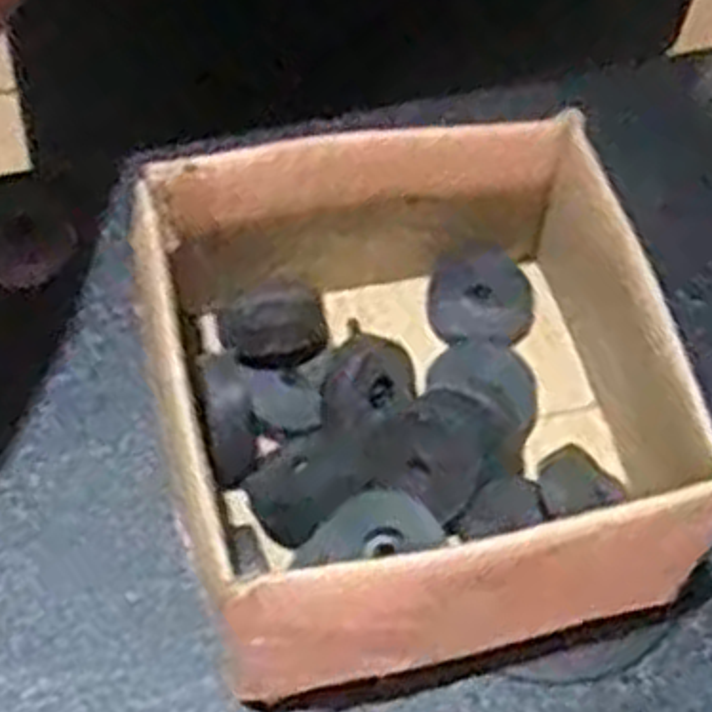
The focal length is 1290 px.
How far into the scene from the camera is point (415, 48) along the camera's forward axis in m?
0.769

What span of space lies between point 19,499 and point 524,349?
186 mm

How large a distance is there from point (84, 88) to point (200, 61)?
68mm

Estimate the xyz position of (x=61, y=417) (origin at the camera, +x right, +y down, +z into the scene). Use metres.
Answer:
(-0.104, 0.021, 0.456)

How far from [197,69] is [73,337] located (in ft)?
0.987

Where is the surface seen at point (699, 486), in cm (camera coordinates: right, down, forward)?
(9.5, 3.5, 36.4)

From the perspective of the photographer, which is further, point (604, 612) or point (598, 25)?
point (598, 25)

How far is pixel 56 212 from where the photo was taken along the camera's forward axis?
0.482 m

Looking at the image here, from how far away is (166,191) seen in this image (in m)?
0.409

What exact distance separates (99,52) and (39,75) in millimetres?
35

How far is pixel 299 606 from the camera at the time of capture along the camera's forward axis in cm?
35.2

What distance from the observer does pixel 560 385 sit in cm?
47.3

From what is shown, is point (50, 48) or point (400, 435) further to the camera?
point (50, 48)

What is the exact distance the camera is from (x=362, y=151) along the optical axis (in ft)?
1.399

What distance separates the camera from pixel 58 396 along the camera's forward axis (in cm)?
45.9

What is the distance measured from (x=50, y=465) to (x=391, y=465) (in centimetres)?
11.8

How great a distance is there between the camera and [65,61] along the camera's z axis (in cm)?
68.7

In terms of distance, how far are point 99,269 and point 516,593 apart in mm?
202

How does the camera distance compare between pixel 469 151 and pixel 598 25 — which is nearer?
pixel 469 151

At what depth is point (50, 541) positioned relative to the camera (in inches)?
17.24

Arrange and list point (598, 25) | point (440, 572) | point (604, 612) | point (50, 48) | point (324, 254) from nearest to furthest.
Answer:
point (440, 572) < point (604, 612) < point (324, 254) < point (50, 48) < point (598, 25)

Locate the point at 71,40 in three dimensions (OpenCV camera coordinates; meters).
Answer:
(-0.154, -0.170, 0.677)

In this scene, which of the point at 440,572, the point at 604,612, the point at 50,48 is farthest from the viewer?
the point at 50,48
